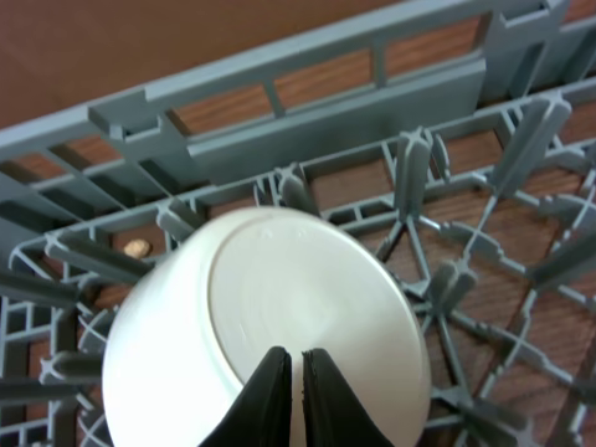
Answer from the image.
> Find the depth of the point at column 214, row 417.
The estimated depth of the point at column 214, row 417 from the camera is 103 mm.
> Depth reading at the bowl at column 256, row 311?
Measured from the camera, the bowl at column 256, row 311 is 119 mm away.
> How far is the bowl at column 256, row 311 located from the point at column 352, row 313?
The distance from the bowl at column 256, row 311 to the point at column 352, row 313 is 32 mm.
